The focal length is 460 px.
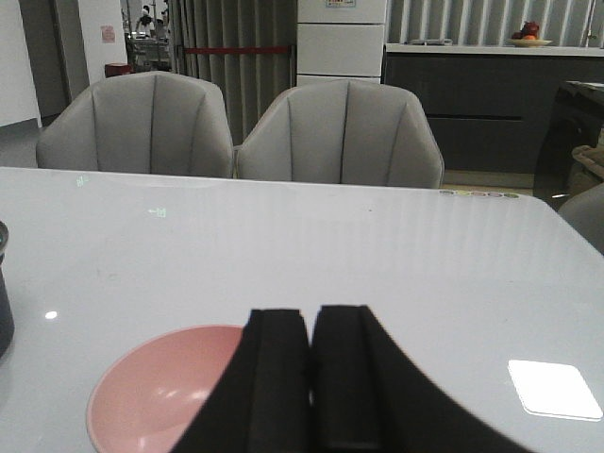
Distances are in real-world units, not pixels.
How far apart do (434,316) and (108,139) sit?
0.99 meters

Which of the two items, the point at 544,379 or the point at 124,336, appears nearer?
the point at 544,379

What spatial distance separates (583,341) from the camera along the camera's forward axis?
445 millimetres

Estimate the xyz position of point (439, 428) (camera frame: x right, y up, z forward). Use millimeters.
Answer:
(21, -32, 70)

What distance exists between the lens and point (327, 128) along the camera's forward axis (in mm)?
1146

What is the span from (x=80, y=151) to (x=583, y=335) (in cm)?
111.1

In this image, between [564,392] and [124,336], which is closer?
[564,392]

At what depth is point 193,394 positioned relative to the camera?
34.2 cm

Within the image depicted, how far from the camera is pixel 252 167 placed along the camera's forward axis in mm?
1087

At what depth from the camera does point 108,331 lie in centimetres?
44.6

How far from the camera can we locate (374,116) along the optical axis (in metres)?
1.11

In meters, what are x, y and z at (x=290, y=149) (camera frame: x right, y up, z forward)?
(-0.023, 0.162, 1.140)

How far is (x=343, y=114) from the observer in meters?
1.15

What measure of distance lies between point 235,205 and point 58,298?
330mm

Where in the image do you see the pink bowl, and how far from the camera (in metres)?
(160,396), 0.332 metres

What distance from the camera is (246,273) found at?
55.7cm

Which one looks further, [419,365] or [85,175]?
[85,175]

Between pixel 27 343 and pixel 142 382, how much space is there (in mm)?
171
